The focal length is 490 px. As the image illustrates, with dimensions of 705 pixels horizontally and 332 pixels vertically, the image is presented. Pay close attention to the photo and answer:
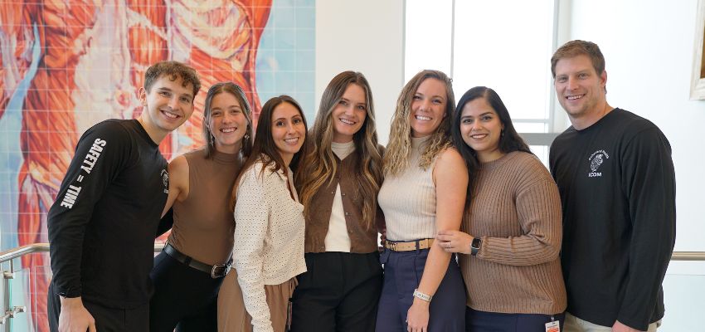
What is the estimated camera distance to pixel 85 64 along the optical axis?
171 inches

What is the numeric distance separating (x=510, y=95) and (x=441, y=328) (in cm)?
399

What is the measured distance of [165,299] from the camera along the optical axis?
6.63ft

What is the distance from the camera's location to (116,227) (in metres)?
1.76

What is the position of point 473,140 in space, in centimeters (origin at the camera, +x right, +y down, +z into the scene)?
(47, -10, 190)

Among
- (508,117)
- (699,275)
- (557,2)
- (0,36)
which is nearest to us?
(508,117)

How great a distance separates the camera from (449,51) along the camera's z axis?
5.17 metres

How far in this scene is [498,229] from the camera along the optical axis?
1840mm

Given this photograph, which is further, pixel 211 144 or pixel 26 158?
pixel 26 158

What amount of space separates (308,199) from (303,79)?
2494mm

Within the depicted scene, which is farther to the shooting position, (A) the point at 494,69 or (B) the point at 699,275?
(A) the point at 494,69

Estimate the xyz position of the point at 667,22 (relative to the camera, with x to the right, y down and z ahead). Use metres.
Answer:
(2.18, -0.99, 3.38)

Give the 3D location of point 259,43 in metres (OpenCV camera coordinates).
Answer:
(-0.84, -1.10, 4.38)

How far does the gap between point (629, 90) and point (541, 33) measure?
5.03 feet

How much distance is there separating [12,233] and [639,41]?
18.5 feet

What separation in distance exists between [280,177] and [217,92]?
509 millimetres

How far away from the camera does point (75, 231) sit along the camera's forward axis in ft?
5.24

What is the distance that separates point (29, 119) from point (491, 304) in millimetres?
4361

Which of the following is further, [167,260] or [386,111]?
[386,111]

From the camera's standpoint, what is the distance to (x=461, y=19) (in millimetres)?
5160

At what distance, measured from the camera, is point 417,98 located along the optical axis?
211cm

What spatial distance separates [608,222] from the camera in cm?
175

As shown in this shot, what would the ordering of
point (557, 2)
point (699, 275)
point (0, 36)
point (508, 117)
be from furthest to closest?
point (557, 2), point (0, 36), point (699, 275), point (508, 117)
